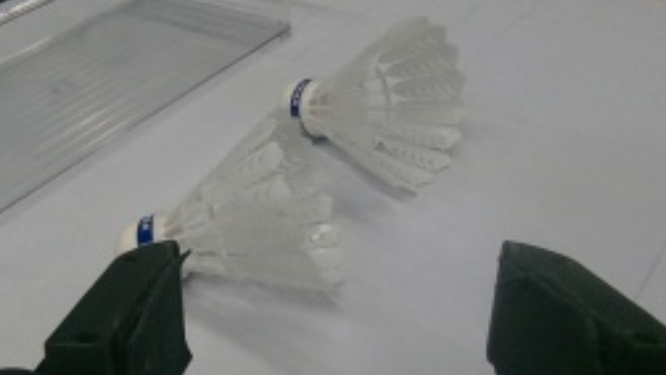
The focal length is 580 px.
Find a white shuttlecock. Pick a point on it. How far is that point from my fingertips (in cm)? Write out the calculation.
Where the fingertips would meet: pixel (337, 313), depth ≈ 11.2 cm
White shuttlecock: pixel (384, 109), depth ≈ 23.9 cm
Ahead = object depth - fingertip depth = 23.9 - 11.2 = 12.7 cm
Right of the fingertips ≈ 3.0 cm
Down from the fingertips ≈ -7.6 cm
Total distance = sqrt(ahead^2 + right^2 + down^2) = sqrt(12.7^2 + 3.0^2 + (-7.6)^2) = 15.1 cm
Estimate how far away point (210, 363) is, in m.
0.187
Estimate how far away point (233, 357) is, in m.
0.187
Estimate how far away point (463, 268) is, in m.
0.201
